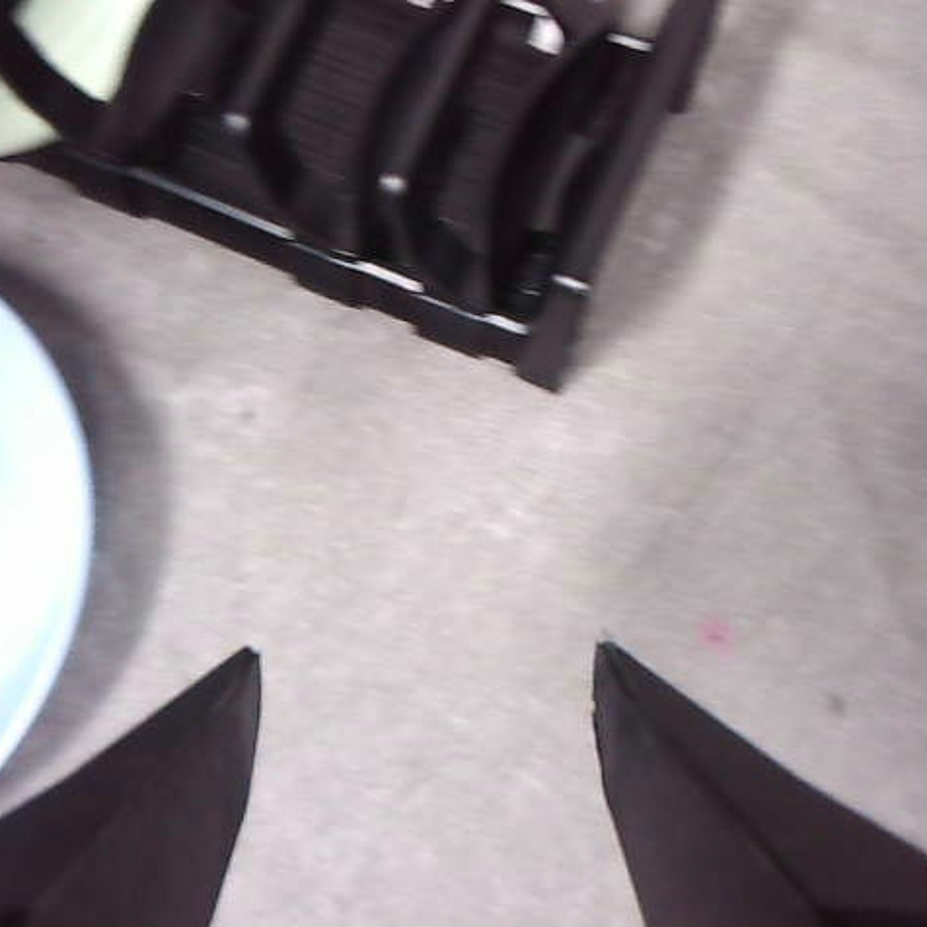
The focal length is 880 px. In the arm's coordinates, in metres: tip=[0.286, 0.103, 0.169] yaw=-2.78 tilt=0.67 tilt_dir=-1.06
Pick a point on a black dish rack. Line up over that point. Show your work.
Black dish rack: at (435, 160)
Going straight down, the gripper lands at: (478, 702)
Gap right in the picture ≈ -0.006 m
Gap up in the picture ≈ 0.133 m
Picture right, in the arm's axes = (cos(yaw), sin(yaw)) = (cos(-2.78), sin(-2.78)) = (-0.935, -0.354)
Picture up, in the arm's axes = (-sin(yaw), cos(yaw)) = (0.354, -0.935)
Move = gap right × picture right + gap up × picture up = -0.006 × (-0.935, -0.354) + 0.133 × (0.354, -0.935) = (0.053, -0.122) m
Goal = tip + move = (0.286, 0.103) + (0.053, -0.122) = (0.339, -0.019) m
Length of the move = √(0.053² + (-0.122)²) = 0.133 m
Lined up already (within 0.02 m)? 0.133 ≥ 0.02, so no
